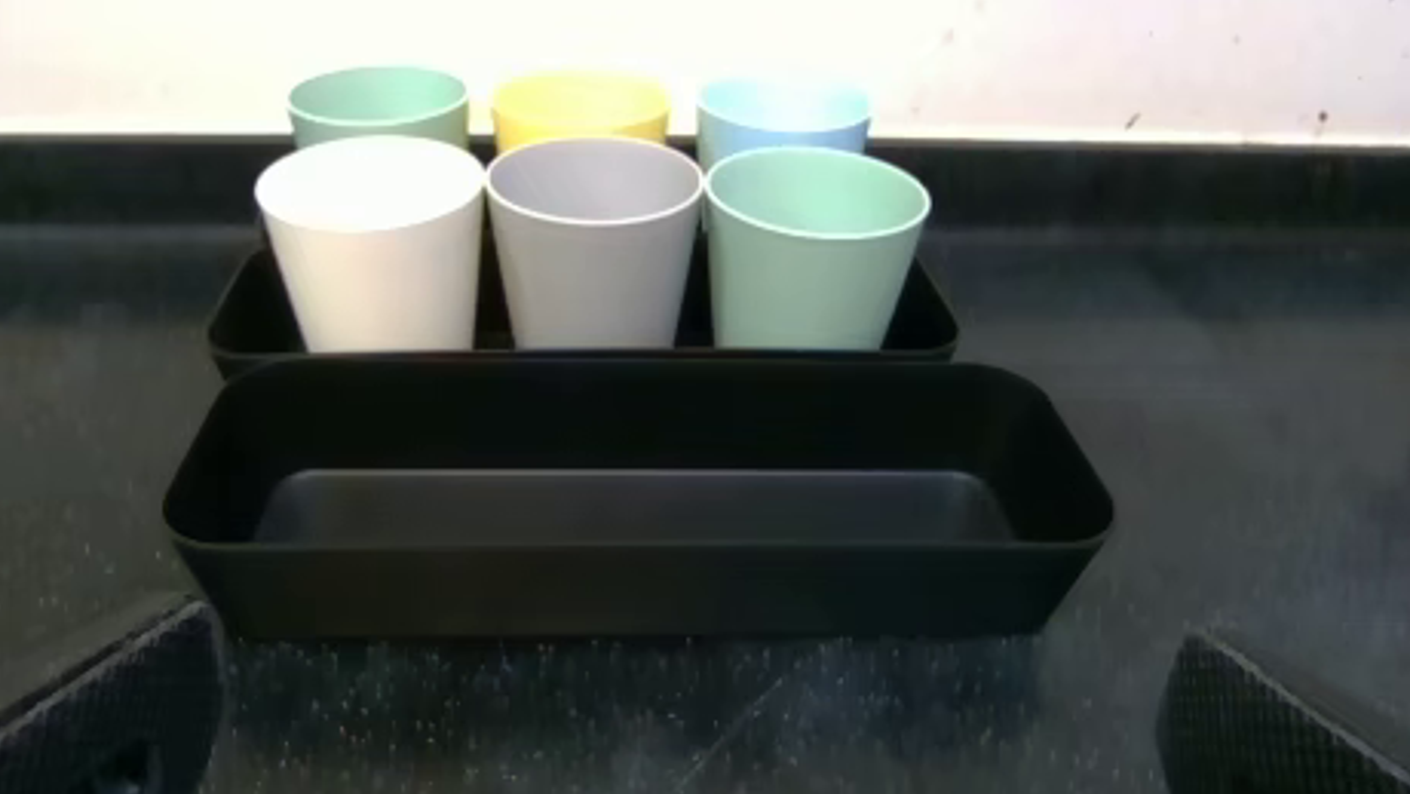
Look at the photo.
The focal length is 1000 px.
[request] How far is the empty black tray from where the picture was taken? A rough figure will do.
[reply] 34 cm
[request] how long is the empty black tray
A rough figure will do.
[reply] 28 cm
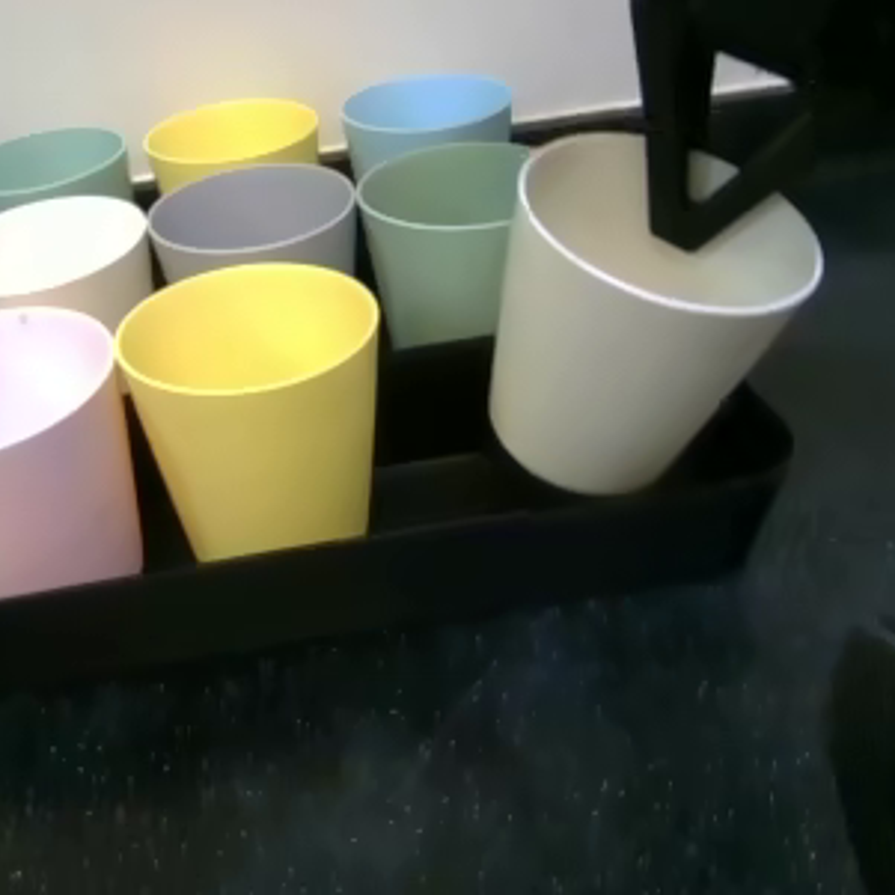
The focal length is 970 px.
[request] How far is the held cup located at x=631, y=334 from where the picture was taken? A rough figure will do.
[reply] 24 cm
